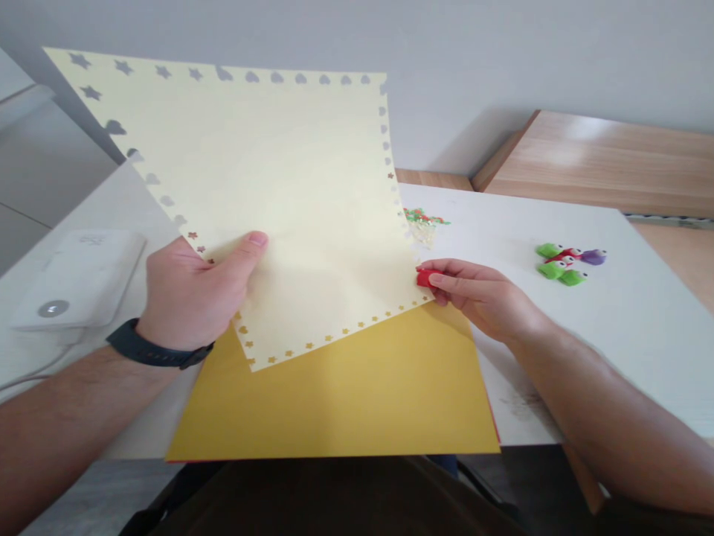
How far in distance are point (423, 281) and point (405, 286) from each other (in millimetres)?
26

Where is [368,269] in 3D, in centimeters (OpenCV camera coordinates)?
(1.3, 0.2, 24.9)

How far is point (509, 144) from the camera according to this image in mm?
751

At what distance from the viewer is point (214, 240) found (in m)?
0.198

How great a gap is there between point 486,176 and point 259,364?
104.0 centimetres

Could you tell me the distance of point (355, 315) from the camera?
238 mm

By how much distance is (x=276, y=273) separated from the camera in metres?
0.219

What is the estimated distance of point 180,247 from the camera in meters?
0.180

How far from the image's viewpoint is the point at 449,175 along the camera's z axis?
954 mm

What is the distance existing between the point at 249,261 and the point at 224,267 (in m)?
0.020

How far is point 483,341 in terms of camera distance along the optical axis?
29.1 cm

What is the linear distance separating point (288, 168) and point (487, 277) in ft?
0.782

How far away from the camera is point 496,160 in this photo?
80.3 centimetres

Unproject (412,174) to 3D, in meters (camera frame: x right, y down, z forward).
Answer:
(0.234, -0.518, 0.959)

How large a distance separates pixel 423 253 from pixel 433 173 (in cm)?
80.6

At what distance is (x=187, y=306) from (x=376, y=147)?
245 millimetres

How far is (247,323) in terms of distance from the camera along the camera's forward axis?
208mm

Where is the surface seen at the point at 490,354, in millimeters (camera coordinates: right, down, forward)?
(164, 139, 284)
